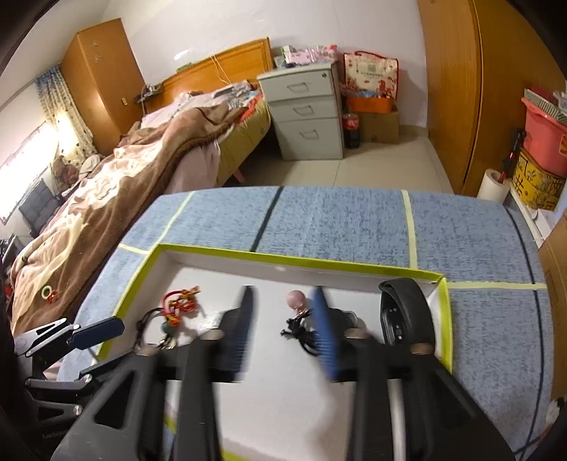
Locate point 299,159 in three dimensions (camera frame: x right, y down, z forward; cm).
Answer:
(10.8, -49.4, 130.5)

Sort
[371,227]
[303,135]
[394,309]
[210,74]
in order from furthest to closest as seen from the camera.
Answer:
[210,74], [303,135], [371,227], [394,309]

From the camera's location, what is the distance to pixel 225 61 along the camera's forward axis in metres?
1.190

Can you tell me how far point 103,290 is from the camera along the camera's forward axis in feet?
0.777

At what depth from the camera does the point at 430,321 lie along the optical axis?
8.9 centimetres

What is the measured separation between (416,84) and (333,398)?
1685mm

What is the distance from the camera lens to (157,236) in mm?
286

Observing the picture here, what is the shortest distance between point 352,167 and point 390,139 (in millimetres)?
410

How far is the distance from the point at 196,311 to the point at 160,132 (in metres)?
1.317

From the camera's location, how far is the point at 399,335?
0.124 m

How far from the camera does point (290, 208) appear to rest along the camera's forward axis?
0.815 feet

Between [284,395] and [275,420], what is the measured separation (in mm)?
21

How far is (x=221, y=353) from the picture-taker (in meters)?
0.070

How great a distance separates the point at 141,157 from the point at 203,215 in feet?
3.139

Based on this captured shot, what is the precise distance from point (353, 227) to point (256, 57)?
1555 mm

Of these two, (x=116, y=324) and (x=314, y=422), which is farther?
(x=116, y=324)

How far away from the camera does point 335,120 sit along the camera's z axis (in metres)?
1.038

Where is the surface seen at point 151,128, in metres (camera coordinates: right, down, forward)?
(-1.038, -0.871, 1.345)

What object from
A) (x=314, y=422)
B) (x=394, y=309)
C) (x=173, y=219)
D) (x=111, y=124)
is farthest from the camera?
(x=111, y=124)

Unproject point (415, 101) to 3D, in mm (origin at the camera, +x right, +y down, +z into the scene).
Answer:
(929, -953, 1083)

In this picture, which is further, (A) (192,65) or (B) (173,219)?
(A) (192,65)

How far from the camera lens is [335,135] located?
1116mm
